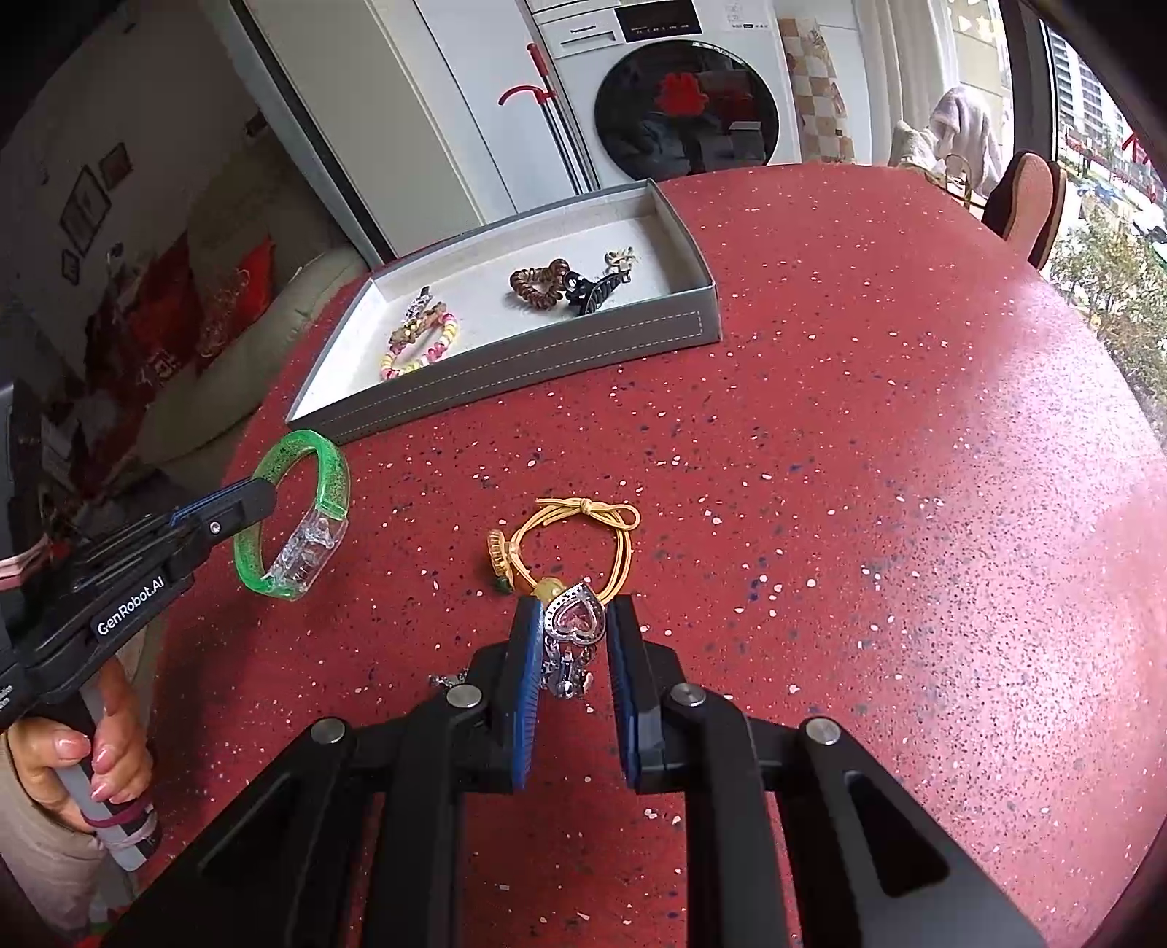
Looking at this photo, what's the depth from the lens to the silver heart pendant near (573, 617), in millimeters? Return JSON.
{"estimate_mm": 125}
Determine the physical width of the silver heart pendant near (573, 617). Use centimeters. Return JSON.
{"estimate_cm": 1.7}
